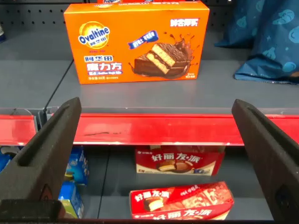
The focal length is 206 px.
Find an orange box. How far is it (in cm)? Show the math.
Pixel: (134, 41)
Edges: (70, 44), (203, 41)
Apparent size = sqrt((203 - 70)**2 + (44 - 41)**2) = 133 px
Actual size ~ 17.4 cm
Depth = focal length * actual size / apparent size = 206 * 17.4 / 133 = 27.0 cm
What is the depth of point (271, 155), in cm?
8.8
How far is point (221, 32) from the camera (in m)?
0.460
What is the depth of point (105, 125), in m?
0.260
